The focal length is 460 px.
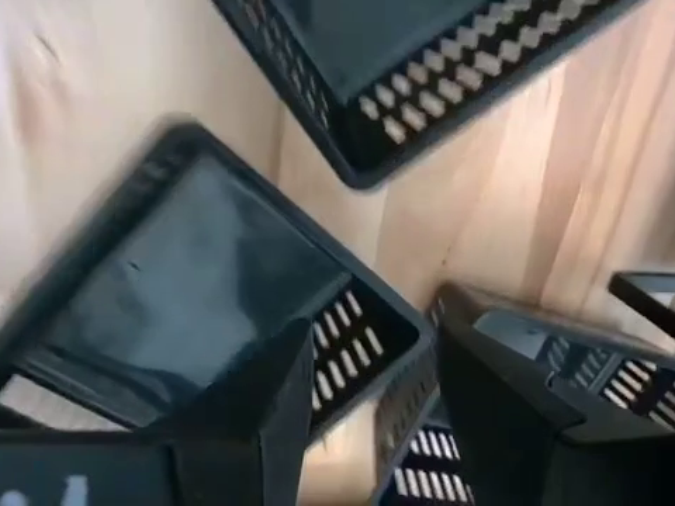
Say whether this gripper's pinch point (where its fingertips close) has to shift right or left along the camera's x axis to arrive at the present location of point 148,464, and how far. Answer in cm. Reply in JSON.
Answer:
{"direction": "left", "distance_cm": 2.5}

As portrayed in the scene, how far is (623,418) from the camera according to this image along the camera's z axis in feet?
0.20

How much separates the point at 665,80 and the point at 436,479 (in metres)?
0.22

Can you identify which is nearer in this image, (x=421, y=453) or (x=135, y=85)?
(x=135, y=85)

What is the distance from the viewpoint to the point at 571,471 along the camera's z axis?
0.188 feet

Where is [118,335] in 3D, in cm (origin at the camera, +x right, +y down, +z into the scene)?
(-9.4, 3.5, 19.5)

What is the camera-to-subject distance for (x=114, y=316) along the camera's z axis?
0.627 feet

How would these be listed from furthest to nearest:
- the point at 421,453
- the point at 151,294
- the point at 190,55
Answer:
1. the point at 421,453
2. the point at 151,294
3. the point at 190,55

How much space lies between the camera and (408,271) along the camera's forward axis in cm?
21.2

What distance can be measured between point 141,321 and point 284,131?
0.330 feet

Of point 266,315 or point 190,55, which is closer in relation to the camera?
point 190,55

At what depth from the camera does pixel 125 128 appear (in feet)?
0.54

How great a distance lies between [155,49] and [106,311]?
105mm

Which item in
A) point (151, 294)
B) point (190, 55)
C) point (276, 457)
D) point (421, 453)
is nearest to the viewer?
point (276, 457)

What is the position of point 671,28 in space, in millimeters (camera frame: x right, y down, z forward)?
(138, -93, 186)

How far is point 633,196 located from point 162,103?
0.702 feet

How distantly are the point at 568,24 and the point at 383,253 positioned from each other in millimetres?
110

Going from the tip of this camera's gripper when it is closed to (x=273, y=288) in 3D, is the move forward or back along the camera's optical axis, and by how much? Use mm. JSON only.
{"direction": "forward", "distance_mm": 89}

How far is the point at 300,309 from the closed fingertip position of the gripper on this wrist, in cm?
10.0

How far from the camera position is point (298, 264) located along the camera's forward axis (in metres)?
0.20

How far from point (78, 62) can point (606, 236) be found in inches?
9.42

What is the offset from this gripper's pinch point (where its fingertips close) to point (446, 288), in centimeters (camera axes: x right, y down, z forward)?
(4.0, -0.2, 10.6)

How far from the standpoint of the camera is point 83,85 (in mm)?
156

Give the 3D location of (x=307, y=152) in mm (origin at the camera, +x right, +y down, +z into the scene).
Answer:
(-12, -40, 180)

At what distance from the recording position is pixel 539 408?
0.06 meters

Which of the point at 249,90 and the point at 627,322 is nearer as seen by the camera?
the point at 249,90

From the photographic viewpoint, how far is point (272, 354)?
0.08m
